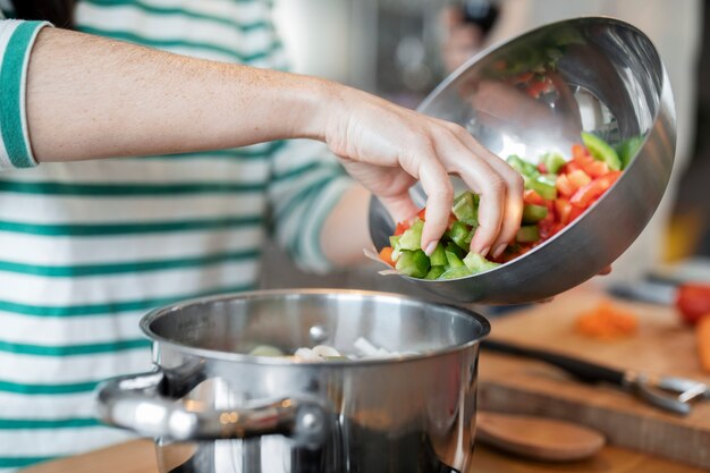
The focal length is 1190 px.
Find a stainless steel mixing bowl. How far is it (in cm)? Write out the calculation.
Location: (554, 121)
Endpoints: (495, 303), (613, 19)
Size in the image = sqrt((613 - 495)**2 + (303 - 19)**2) = 308 px
True size ~ 23.0 cm
Distance from the camera = focal length * true size / size in the image = 1190 * 23.0 / 308 = 88.9 cm
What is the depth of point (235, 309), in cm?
81.1
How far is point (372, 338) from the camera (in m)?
0.82
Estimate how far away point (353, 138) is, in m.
0.78
